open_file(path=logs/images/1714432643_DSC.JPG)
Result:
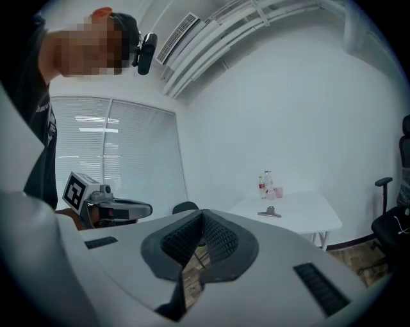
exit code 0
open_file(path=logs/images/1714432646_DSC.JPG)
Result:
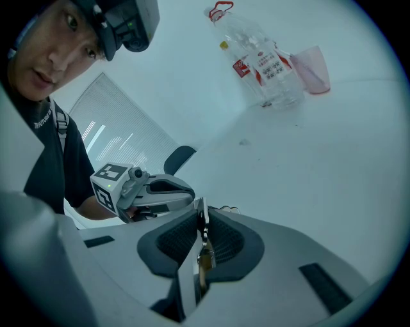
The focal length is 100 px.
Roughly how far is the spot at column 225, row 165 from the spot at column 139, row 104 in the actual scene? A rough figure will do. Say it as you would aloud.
One hundred thirty-five centimetres.
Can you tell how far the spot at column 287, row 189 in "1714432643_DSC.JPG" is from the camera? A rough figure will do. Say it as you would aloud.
Seventy-eight centimetres.
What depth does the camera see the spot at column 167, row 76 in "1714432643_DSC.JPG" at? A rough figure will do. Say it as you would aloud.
One hundred sixty centimetres.
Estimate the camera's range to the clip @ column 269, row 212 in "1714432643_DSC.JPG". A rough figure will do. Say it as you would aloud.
Fifty-eight centimetres.
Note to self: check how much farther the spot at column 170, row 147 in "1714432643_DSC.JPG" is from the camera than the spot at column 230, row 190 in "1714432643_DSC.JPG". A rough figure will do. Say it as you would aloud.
Twenty-six centimetres.
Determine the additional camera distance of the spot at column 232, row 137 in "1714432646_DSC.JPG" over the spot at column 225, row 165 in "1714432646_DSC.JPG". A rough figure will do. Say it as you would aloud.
Eight centimetres.
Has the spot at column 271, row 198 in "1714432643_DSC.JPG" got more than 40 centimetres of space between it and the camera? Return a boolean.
True
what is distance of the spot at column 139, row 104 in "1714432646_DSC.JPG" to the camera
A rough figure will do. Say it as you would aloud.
Ninety-six centimetres.
